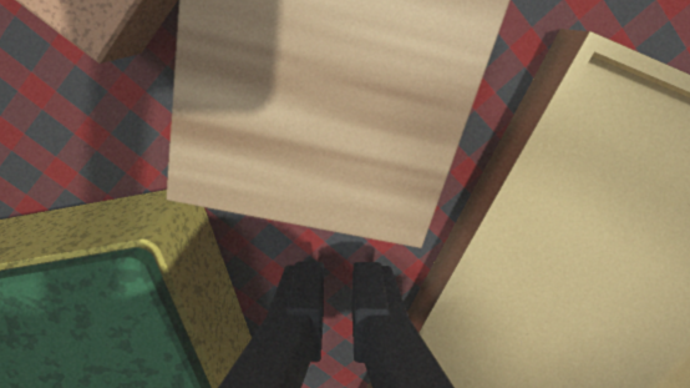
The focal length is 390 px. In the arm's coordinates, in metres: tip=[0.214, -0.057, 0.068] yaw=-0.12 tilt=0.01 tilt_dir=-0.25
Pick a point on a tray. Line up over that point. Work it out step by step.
Tray: pixel (599, 237)
Going straight down, the gripper lands at: (338, 260)
Error right in the picture: about 0.084 m
Error up in the picture: about 0.011 m
Picture right, in the arm's axes = (cos(yaw), sin(yaw)) = (cos(-0.12), sin(-0.12)) = (0.993, -0.120)
Picture up, in the arm's axes = (-sin(yaw), cos(yaw)) = (0.120, 0.993)
Move = error right * picture right + error up * picture up = 0.084 * (0.993, -0.120) + 0.011 * (0.120, 0.993) = (0.085, 0.001) m
New position = tip + move = (0.214, -0.057) + (0.085, 0.001) = (0.299, -0.056) m
Length of the move = sqrt(0.085^2 + 0.001^2) = 0.085 m
Lined up before the move (within 0.02 m)? 0.085 >= 0.02, so no
